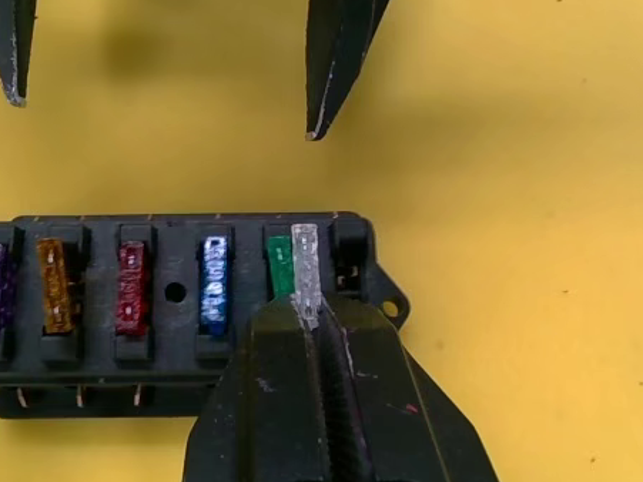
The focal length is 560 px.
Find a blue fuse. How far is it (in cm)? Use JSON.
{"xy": [215, 248], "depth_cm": 11.5}
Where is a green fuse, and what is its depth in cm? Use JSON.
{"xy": [278, 244], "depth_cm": 11.2}
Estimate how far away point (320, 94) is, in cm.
13.5
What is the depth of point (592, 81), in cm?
16.1
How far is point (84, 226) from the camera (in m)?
0.121
